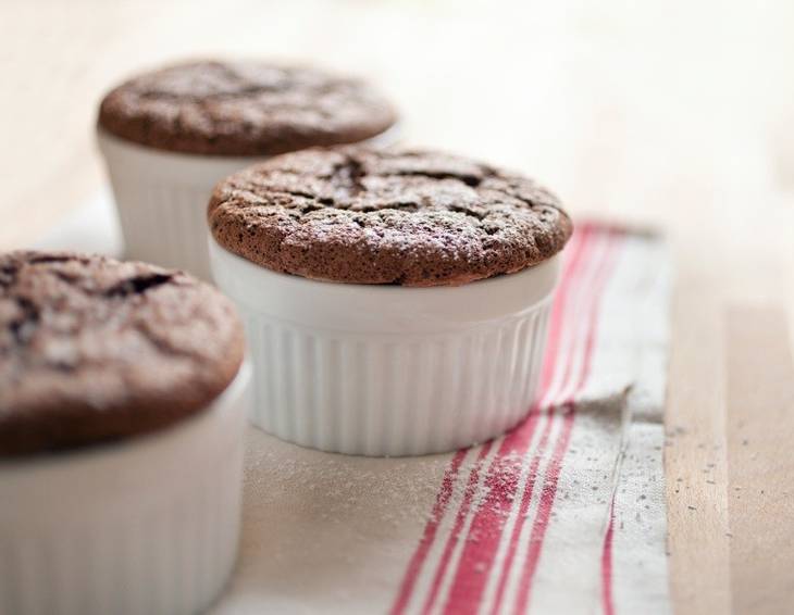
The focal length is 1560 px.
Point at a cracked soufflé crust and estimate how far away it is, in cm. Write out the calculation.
Location: (387, 217)
Edge pixels: (208, 211), (570, 224)
Span in pixels = √((570 − 208)² + (224 − 211)²) = 362 px
Physical span ≈ 9.4 cm
Depth = focal length × physical span / span in pixels = 1560 × 9.4 / 362 = 40.5 cm
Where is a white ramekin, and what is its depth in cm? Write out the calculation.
Location: (389, 355)
Edge pixels: (252, 352), (540, 362)
Span in pixels = √((540 − 252)² + (362 − 352)²) = 288 px
Physical span ≈ 7.5 cm
Depth = focal length × physical span / span in pixels = 1560 × 7.5 / 288 = 40.6 cm
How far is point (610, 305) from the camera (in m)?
0.51
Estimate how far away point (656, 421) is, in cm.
43.4
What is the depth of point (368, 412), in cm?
40.7
